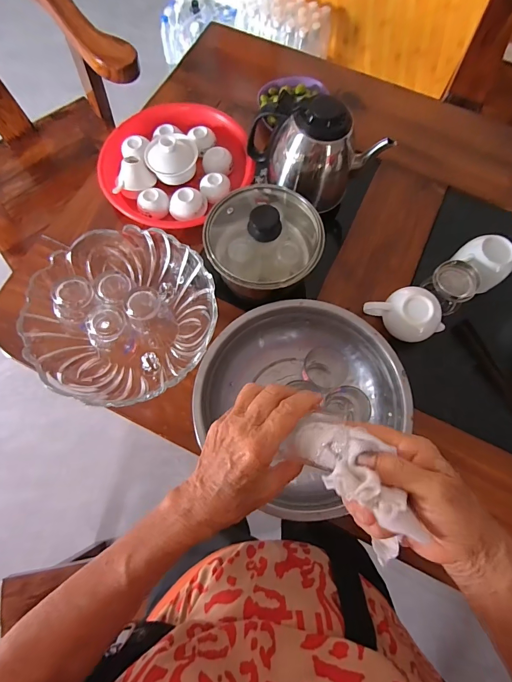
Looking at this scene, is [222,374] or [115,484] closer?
[222,374]

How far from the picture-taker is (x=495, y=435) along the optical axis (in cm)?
50.1

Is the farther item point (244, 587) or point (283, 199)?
point (283, 199)

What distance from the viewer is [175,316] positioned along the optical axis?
0.494 metres

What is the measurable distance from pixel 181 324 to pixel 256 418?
0.790 feet

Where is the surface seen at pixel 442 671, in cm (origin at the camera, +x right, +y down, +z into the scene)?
(44.1, 78.2, 83.5)

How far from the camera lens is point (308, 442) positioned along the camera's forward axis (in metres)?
0.285

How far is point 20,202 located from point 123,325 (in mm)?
862

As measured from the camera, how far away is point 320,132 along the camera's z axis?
19.06 inches

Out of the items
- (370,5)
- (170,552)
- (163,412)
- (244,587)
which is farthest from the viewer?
(370,5)

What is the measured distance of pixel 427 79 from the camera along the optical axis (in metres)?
1.356

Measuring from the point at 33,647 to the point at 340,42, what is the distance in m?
1.878

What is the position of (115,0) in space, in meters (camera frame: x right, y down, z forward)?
(-0.655, -1.587, 1.646)

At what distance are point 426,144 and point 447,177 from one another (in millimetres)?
87

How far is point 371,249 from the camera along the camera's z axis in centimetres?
57.9

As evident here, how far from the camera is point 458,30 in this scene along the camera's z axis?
120.6cm

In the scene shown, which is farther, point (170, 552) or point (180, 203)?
point (180, 203)

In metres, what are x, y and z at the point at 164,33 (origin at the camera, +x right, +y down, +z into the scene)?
(-0.419, -1.403, 1.613)

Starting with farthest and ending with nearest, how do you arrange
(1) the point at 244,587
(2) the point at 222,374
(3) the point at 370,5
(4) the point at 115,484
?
1. (3) the point at 370,5
2. (4) the point at 115,484
3. (2) the point at 222,374
4. (1) the point at 244,587

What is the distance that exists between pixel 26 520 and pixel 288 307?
1.179m

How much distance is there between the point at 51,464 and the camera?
1161 mm

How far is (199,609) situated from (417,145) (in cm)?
78.0

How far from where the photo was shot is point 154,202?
57.3 centimetres
